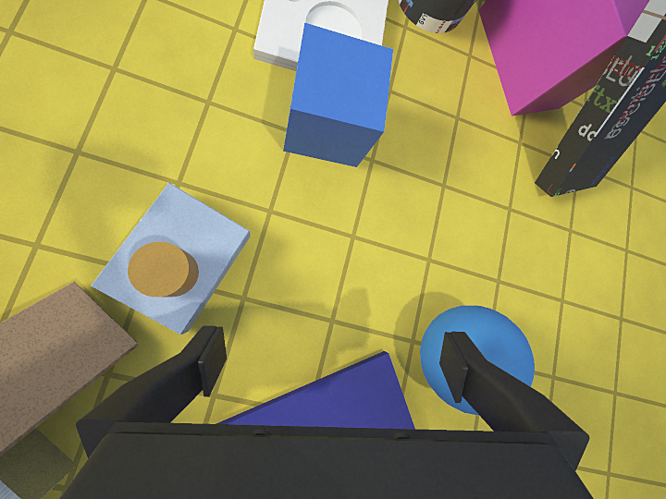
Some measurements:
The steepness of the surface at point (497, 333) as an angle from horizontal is 36°.
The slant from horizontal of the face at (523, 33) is 90°.
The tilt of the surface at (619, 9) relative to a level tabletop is 1°.
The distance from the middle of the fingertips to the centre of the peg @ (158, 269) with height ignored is 7.7 centimeters.
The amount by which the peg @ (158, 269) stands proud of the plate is 2.5 centimeters.
